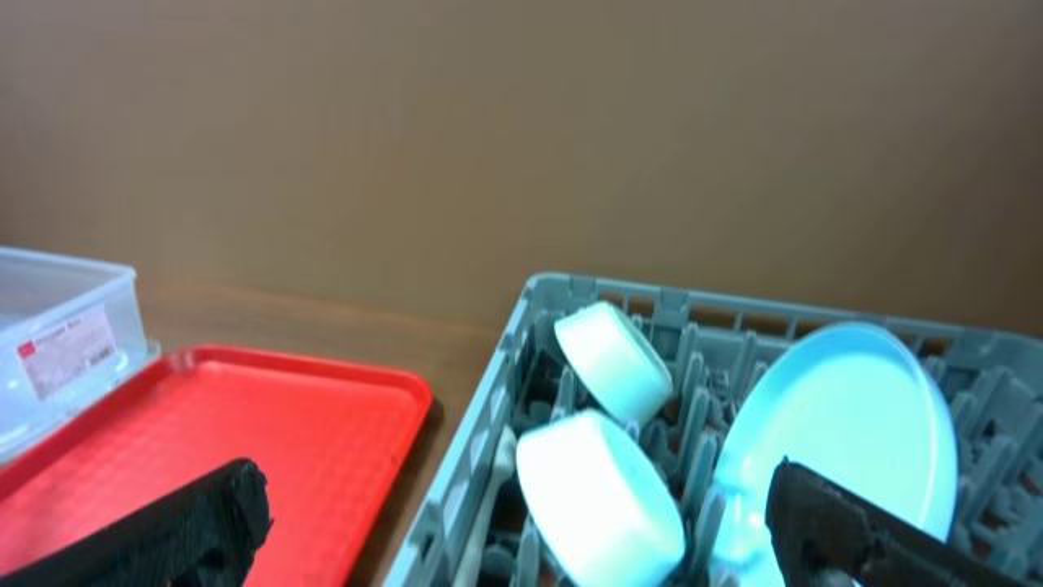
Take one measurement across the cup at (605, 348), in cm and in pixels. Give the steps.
True size ≈ 10.4 cm
Opposite edges: (577, 311), (655, 414)
Size in the image = √((655 − 577)² + (414 − 311)²) = 129 px
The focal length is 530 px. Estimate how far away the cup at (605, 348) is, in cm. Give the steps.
Depth = focal length × true size ÷ size in the image = 530 × 10.4 ÷ 129 = 42.7 cm
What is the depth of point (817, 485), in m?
0.08
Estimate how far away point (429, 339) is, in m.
0.63
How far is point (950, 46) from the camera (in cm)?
44.3
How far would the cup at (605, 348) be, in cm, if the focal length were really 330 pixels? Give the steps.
Depth = focal length × true size ÷ size in the image = 330 × 10.4 ÷ 129 = 26.6 cm
